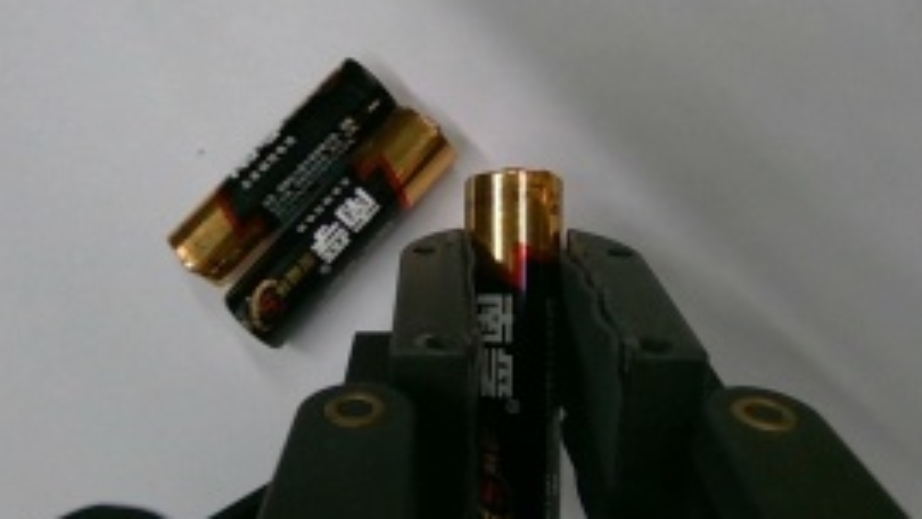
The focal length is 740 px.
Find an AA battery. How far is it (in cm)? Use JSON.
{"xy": [291, 165], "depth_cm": 13.7}
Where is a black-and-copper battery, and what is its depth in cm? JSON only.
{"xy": [513, 196], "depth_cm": 9.6}
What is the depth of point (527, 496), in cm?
9.1
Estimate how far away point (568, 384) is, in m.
0.092
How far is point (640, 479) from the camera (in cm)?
7.2
